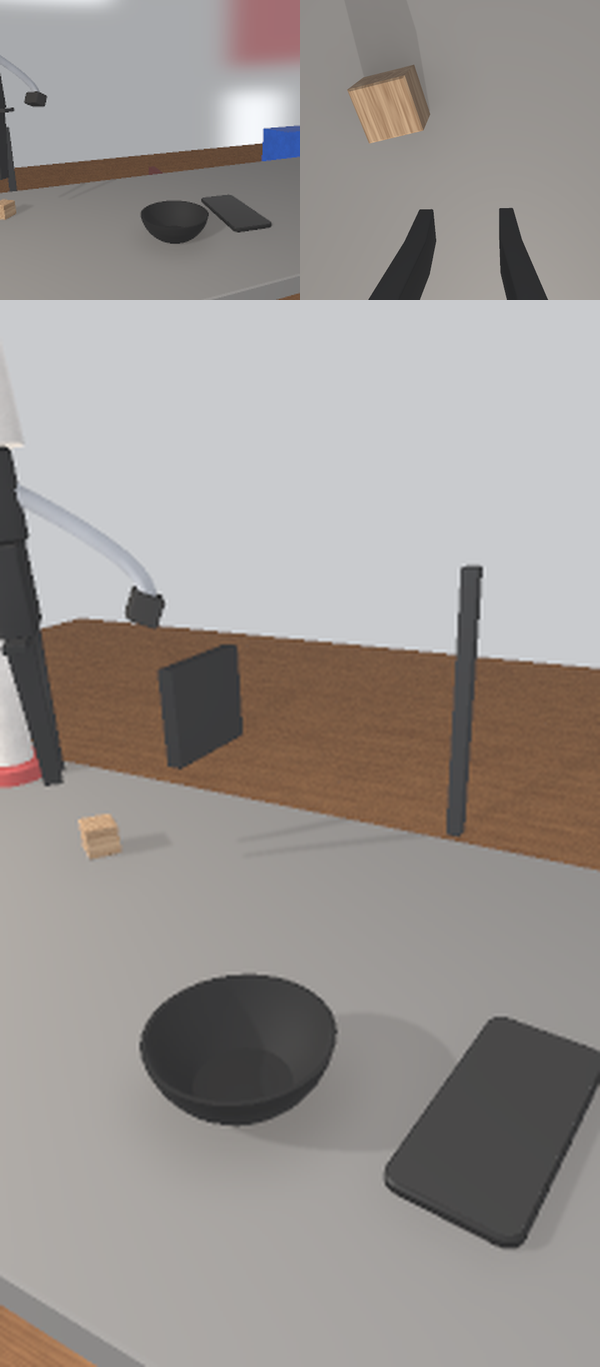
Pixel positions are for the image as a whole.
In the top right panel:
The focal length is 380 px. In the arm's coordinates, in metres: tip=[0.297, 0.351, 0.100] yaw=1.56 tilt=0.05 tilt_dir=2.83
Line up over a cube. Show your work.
Cube: pixel (390, 103)
Going straight down, the gripper lands at: (473, 136)
Gap right in the picture ≈ -0.041 m
Gap up in the picture ≈ 0.030 m
Picture right, in the arm's axes = (cos(yaw), sin(yaw)) = (cos(1.56), sin(1.56)) = (0.011, 1.000)
Picture up, in the arm's axes = (-sin(yaw), cos(yaw)) = (-1.000, 0.011)
Move = gap right × picture right + gap up × picture up = -0.041 × (0.011, 1.000) + 0.030 × (-1.000, 0.011) = (-0.030, -0.041) m
New position = tip + move = (0.297, 0.351) + (-0.030, -0.041) = (0.267, 0.310) m
Length of the move = √((-0.030)² + (-0.041)²) = 0.051 m
Lined up before the move (within 0.02 m)? 0.051 ≥ 0.02, so no
